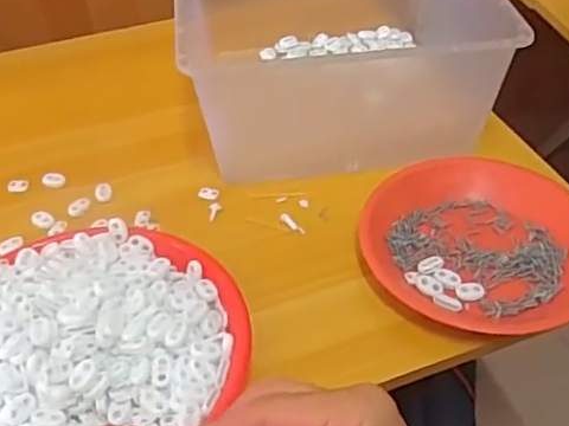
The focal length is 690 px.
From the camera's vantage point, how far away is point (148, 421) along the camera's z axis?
469 millimetres

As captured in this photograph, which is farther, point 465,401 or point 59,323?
point 465,401

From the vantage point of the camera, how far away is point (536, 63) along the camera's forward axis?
3.758 feet

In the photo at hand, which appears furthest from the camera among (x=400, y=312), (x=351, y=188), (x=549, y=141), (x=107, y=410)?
(x=549, y=141)

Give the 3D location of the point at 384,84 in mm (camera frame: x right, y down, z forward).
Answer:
(106, -137, 724)

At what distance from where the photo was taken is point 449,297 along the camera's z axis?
0.540 metres

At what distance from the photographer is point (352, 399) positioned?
0.949ft

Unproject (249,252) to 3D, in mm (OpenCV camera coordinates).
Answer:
(-30, 33, 592)

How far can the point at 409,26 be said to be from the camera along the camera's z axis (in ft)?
2.696

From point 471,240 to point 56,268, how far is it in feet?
1.104

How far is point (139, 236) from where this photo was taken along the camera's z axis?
1.875 feet

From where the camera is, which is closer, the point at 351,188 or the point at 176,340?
the point at 176,340

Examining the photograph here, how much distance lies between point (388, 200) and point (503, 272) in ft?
0.360

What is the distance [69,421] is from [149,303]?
95mm

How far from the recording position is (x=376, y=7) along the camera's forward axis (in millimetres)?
821

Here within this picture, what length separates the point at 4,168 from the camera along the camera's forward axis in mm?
688

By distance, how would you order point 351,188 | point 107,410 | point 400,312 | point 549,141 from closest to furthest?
point 107,410
point 400,312
point 351,188
point 549,141

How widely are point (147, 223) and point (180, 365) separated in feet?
0.562

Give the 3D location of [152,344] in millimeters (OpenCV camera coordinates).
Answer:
(-93, 93, 493)

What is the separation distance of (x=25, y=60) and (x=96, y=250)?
14.36 inches

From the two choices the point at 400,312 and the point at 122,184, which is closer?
the point at 400,312

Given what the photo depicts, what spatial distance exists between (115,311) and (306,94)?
1.144 feet

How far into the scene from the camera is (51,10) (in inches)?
39.50
